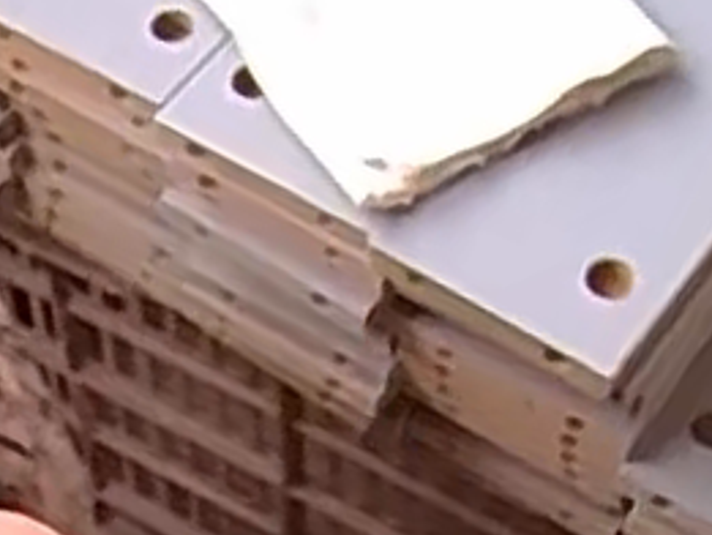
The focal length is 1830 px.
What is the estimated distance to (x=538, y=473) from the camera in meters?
0.620

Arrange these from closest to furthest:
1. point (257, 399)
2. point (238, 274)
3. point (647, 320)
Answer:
point (647, 320), point (238, 274), point (257, 399)

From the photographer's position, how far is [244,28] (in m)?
0.581

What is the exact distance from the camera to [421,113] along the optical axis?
0.554 m

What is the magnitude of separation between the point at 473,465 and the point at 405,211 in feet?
0.444

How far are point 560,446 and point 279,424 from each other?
19.0cm

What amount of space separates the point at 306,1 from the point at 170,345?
0.204m

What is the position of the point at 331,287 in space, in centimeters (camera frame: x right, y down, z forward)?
(-0.8, 0.6, 57.1)

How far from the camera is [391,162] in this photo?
0.542m

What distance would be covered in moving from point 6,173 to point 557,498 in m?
0.234

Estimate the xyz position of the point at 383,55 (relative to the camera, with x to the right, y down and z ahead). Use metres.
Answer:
(0.008, -0.066, 0.572)

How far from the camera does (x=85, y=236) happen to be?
2.232 feet

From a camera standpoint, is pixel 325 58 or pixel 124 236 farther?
pixel 124 236

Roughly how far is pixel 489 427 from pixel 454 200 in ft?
0.318

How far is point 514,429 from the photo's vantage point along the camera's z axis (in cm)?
60.2

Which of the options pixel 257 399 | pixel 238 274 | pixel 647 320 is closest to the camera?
pixel 647 320

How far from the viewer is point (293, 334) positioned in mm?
611

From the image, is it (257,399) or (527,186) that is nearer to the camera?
(527,186)

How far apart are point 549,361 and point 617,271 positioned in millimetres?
33

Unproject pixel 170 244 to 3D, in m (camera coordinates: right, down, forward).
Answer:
(-0.066, -0.008, 0.646)

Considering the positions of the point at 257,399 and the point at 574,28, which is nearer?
the point at 574,28

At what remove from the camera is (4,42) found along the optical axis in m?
0.599

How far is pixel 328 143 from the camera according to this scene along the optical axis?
551mm
